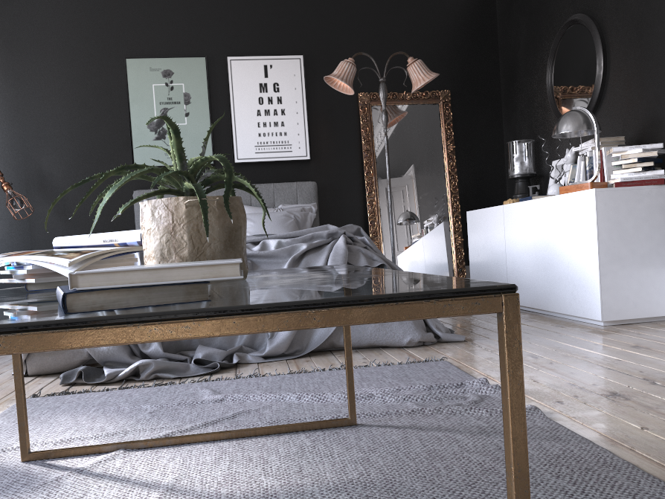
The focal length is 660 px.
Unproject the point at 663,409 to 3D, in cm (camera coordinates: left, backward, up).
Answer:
(-113, -221, -55)

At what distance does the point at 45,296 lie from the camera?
1381mm

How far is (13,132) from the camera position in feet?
21.1

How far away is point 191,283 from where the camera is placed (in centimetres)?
91

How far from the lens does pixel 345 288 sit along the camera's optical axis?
993 mm

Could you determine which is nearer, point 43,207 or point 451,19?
point 43,207

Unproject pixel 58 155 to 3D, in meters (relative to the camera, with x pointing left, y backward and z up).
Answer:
(2.65, -6.49, 0.91)

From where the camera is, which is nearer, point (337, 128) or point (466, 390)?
point (466, 390)

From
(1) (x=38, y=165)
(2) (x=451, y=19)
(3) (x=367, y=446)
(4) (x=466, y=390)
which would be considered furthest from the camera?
(2) (x=451, y=19)

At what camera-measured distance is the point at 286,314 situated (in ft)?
2.64

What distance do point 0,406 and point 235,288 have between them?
7.81ft

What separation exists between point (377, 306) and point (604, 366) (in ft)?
8.26

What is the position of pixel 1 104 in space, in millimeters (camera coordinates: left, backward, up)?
(3151, -6422, 1380)

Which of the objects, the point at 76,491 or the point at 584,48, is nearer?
the point at 76,491

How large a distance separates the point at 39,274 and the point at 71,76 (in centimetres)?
553

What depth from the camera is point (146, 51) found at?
6.61m

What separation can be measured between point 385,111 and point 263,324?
222 inches

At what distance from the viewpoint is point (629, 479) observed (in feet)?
5.24

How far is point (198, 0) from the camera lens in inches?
263

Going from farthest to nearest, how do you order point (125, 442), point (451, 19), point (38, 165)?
1. point (451, 19)
2. point (38, 165)
3. point (125, 442)

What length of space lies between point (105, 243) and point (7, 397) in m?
1.92

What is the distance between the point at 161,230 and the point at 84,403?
5.95ft

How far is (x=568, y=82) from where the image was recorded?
5602 millimetres
